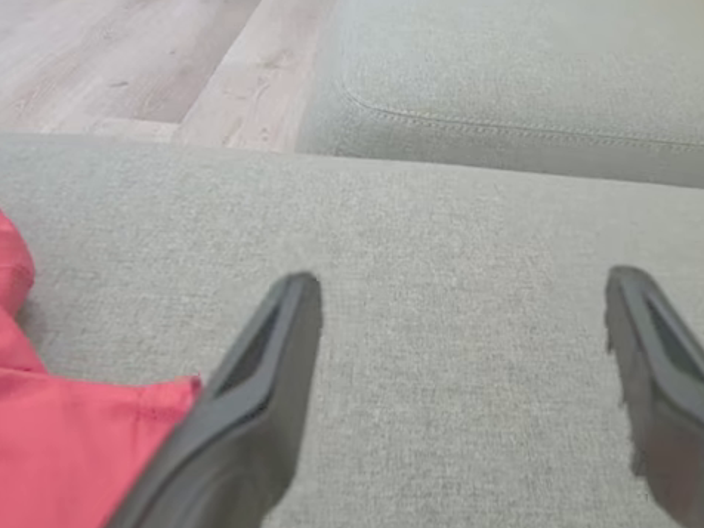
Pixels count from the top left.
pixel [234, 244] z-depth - 34 centimetres
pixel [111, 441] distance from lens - 23 centimetres
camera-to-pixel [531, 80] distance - 61 centimetres
